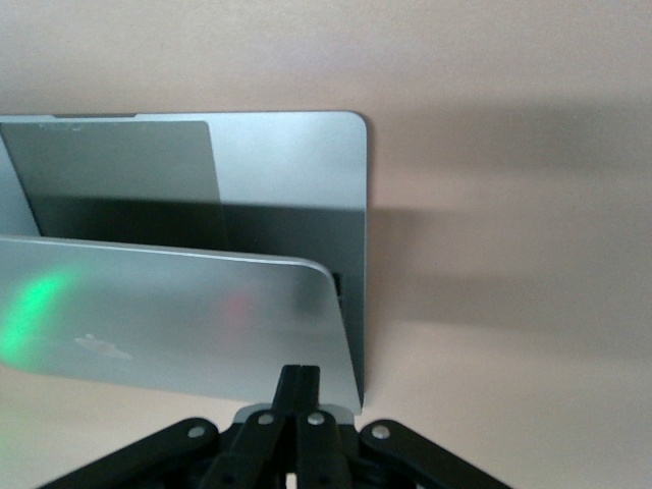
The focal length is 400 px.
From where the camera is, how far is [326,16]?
185 mm

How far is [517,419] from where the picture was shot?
0.272 metres

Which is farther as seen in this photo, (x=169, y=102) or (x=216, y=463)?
(x=169, y=102)

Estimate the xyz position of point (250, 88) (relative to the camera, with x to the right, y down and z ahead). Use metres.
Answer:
(-0.041, -0.083, 0.205)

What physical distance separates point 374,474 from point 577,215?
0.173 m

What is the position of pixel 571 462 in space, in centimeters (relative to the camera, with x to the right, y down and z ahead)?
(17.4, 15.5, 28.0)

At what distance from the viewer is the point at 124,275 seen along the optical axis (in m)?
0.184

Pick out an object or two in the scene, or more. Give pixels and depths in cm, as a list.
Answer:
- lid (173, 315): 20.6 cm

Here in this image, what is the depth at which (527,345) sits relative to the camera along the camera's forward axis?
9.63 inches

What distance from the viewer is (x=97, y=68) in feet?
0.705

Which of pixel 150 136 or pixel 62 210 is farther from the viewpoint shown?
pixel 62 210

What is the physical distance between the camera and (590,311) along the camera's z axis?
227 mm

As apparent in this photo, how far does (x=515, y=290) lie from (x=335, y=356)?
112mm

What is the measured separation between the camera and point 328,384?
0.812 ft

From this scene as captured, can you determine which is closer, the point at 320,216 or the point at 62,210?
the point at 320,216

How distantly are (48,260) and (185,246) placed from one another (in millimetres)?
76

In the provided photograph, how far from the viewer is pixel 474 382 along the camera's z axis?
0.866ft

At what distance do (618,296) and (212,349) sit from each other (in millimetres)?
236
